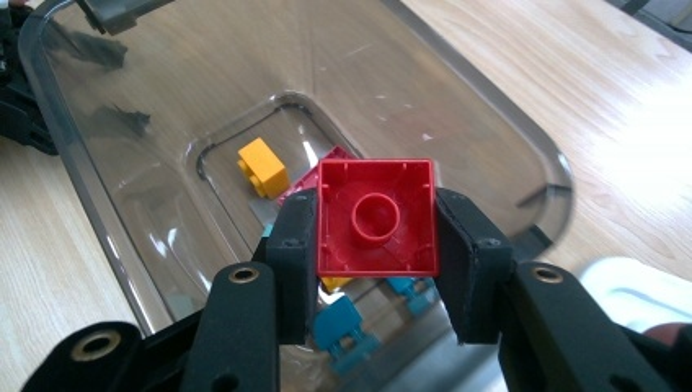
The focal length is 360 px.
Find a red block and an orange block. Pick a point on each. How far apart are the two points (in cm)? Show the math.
Red block: pixel (376, 216), depth ≈ 10.4 cm
Orange block: pixel (263, 167), depth ≈ 24.1 cm
Gap across the image ≈ 6.9 cm
Depth gap = 24.1 - 10.4 = 13.7 cm
Distance = √(gap across the image² + depth gap²) = √(6.9² + 13.7²) = 15.3 cm
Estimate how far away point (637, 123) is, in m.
0.30
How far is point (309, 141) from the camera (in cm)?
29.0
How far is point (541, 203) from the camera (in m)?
0.13
